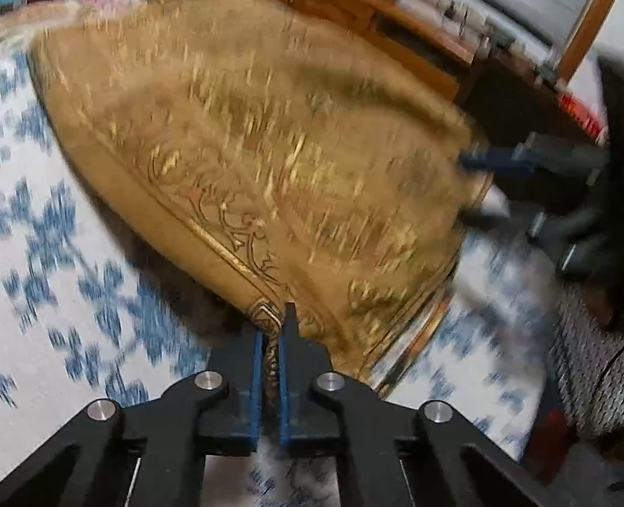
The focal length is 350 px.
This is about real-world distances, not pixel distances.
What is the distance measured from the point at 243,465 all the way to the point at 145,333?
70mm

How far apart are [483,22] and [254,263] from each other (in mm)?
1530

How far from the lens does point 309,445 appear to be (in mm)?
71

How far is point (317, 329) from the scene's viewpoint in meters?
0.128

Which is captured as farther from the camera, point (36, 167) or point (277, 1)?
point (277, 1)

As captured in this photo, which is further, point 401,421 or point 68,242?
point 68,242

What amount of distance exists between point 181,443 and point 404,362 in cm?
13.8

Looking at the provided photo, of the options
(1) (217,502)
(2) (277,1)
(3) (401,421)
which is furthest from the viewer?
(2) (277,1)

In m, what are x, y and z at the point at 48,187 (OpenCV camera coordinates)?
(-0.142, -0.034, 0.147)

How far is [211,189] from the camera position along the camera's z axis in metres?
0.139

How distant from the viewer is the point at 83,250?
5.52 inches

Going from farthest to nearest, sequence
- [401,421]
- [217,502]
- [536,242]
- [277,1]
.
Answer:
[277,1] → [536,242] → [217,502] → [401,421]

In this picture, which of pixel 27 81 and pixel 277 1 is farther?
pixel 277 1

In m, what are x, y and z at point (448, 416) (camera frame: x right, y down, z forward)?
(0.032, 0.038, 0.070)

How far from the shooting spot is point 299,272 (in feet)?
0.450

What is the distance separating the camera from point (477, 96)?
27.18 inches

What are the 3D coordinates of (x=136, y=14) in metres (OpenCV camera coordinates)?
(-0.154, -0.218, 0.233)

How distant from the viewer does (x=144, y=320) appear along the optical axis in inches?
5.39

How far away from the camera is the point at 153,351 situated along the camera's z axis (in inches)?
5.17

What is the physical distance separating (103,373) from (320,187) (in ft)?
0.435

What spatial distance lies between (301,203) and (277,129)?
0.169 ft

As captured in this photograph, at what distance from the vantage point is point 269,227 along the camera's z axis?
0.143 metres

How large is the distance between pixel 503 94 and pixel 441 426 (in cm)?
80.5
